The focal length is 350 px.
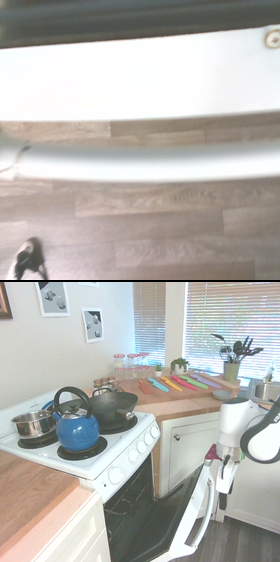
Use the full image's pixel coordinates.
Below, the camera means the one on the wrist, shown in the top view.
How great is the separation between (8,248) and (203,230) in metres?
0.520

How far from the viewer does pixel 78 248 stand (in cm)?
94.6

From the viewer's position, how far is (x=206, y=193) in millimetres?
934

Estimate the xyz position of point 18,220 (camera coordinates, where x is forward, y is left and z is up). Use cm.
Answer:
(95.1, 32.4, -21.4)

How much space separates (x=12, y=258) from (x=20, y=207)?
0.137 meters

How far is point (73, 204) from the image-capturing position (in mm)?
945

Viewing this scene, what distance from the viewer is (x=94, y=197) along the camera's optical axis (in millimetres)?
943

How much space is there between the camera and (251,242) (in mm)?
931

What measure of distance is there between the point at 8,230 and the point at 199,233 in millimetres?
506

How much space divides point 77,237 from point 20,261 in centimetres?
15.2

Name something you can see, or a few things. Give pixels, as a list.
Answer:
- handle (157,164)

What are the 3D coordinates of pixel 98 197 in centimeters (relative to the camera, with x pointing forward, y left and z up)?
(94.3, 11.1, -15.5)

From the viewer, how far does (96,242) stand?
0.945 m

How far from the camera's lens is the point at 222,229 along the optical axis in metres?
0.934

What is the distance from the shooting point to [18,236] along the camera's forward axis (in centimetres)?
95.2
